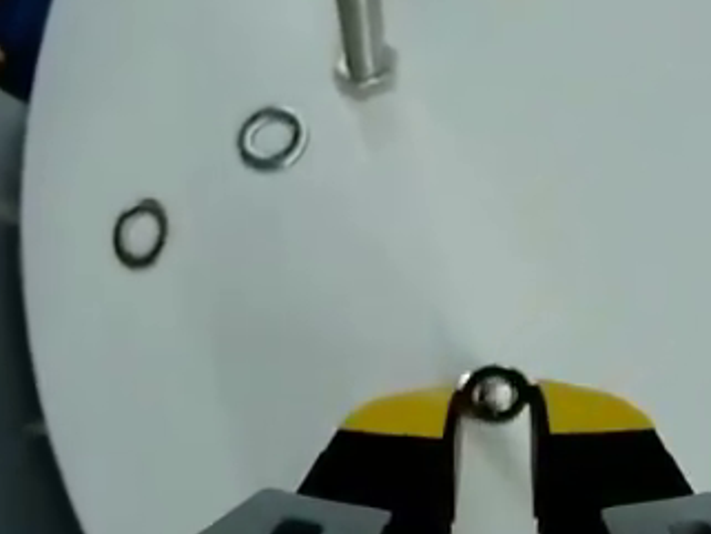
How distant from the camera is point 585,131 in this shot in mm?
205

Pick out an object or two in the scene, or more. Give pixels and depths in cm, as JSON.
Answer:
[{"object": "small washer", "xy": [495, 395], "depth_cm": 12.6}]

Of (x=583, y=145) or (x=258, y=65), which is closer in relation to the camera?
(x=583, y=145)

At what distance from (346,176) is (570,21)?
0.16 metres

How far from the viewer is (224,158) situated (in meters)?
0.23

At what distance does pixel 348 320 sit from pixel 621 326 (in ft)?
0.38

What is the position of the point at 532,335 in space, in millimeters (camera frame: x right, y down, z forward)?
(71, 30, 182)

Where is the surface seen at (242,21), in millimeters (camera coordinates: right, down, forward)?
(-76, -142, 253)

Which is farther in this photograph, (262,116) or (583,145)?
(262,116)

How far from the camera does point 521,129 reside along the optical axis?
0.21m

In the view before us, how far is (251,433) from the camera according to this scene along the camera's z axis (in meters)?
0.19

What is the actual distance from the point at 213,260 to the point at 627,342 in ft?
0.61

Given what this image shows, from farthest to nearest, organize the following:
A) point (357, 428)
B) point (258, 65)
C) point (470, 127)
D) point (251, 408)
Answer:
1. point (258, 65)
2. point (470, 127)
3. point (251, 408)
4. point (357, 428)

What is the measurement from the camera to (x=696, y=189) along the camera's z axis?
188 millimetres

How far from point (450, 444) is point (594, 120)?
0.626ft

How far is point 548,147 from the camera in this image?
0.672 feet

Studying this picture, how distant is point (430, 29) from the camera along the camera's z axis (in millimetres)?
234

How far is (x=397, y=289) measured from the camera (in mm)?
196
